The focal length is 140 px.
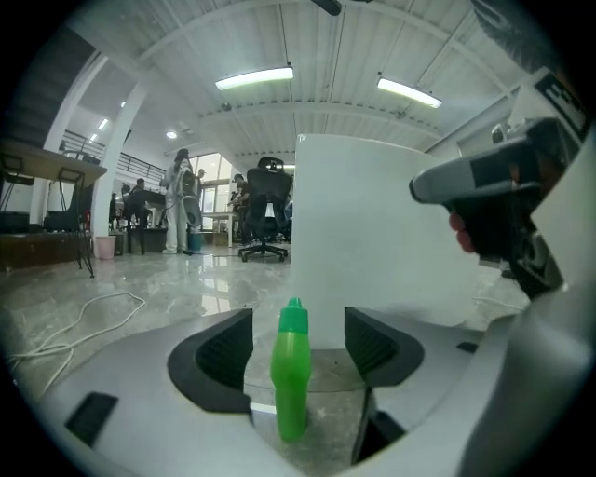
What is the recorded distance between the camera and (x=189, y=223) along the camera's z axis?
5.877 feet

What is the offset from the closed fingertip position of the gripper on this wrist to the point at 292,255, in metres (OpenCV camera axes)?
(-0.025, -0.013, 0.217)

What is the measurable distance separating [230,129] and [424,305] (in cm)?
437.9

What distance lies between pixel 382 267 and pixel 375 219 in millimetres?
122

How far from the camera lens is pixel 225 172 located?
5.754 metres

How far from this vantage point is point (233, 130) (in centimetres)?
286.5

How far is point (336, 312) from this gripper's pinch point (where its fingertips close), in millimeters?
275

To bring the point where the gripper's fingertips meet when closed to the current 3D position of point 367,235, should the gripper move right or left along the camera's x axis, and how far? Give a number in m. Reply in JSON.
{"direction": "right", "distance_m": 0.151}

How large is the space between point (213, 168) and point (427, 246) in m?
7.892

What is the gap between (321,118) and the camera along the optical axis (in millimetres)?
2566

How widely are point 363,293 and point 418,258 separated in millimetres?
180

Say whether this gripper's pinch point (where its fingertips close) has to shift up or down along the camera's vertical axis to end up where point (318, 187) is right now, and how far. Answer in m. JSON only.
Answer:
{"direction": "up", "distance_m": 0.171}

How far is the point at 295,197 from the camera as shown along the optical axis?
1.042ft

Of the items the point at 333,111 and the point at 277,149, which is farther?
the point at 277,149

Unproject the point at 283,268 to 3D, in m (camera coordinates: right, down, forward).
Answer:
(-0.153, 0.279, 1.282)

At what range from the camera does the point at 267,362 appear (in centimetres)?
27.0

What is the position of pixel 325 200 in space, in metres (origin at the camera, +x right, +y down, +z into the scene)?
(0.058, -0.087, 0.313)

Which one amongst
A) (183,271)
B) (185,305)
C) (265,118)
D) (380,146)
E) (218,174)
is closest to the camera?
(380,146)

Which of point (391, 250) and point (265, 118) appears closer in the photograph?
point (391, 250)

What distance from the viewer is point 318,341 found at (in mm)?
340

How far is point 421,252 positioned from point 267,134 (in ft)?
13.605

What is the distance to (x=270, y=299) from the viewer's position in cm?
64.3

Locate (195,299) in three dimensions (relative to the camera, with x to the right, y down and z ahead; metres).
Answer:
(-0.492, 0.286, 0.541)

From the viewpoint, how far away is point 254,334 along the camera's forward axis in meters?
0.377

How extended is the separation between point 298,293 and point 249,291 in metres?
0.508

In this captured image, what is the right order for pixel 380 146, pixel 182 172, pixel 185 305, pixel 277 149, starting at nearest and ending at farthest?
pixel 380 146
pixel 185 305
pixel 182 172
pixel 277 149

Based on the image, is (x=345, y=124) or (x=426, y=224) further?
(x=345, y=124)
